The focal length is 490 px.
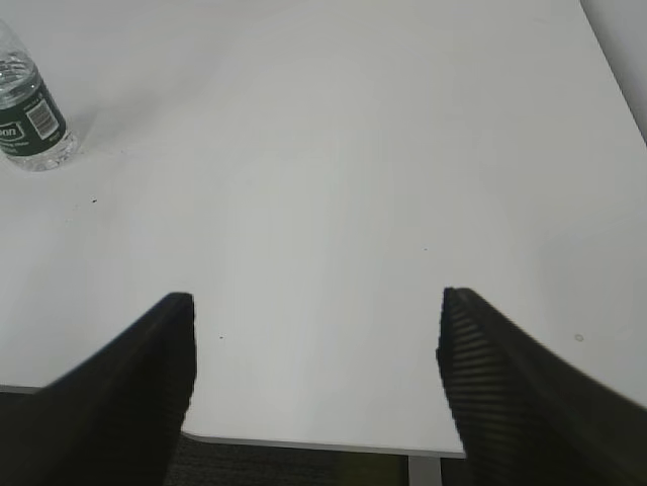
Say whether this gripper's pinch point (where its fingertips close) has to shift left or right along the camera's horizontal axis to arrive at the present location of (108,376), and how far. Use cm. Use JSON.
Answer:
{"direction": "left", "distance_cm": 3.4}

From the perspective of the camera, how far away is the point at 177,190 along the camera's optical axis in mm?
448

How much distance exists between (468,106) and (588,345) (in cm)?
26.6

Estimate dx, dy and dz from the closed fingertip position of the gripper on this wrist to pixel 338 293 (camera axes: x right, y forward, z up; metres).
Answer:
(0.011, 0.267, -0.028)

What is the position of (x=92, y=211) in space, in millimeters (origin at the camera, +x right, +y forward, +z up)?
(-202, 432, 12)

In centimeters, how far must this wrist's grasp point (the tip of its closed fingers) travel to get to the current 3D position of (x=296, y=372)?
24.3

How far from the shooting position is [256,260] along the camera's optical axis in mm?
405

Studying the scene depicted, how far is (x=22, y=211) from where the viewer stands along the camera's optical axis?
1.415 ft

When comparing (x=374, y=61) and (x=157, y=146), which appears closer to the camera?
(x=157, y=146)

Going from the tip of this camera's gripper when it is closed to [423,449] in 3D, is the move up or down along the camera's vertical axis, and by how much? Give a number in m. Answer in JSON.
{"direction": "down", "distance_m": 0.119}

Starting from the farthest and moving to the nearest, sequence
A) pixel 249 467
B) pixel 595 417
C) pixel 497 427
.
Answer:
pixel 249 467
pixel 497 427
pixel 595 417

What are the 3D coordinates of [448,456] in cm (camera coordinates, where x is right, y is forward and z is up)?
(7.9, 32.4, -15.0)

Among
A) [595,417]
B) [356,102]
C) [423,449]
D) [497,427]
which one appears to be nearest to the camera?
[595,417]

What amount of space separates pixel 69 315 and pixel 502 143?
1.349 feet

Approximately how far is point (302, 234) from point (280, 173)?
0.073m

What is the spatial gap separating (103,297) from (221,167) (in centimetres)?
15.5

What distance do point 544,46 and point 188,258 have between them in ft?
1.551

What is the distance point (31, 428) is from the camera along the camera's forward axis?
0.068 metres

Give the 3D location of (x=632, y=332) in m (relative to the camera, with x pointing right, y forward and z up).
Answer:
(0.228, 0.373, -0.080)

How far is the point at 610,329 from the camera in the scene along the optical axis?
37.4 centimetres

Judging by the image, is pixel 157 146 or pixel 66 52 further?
pixel 66 52

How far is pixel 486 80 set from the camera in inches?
21.55

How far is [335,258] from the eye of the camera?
40.7 cm

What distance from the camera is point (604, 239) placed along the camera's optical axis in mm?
423

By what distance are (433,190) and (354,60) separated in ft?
0.670

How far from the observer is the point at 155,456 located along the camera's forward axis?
0.307 feet

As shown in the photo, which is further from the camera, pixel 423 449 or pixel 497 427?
pixel 423 449
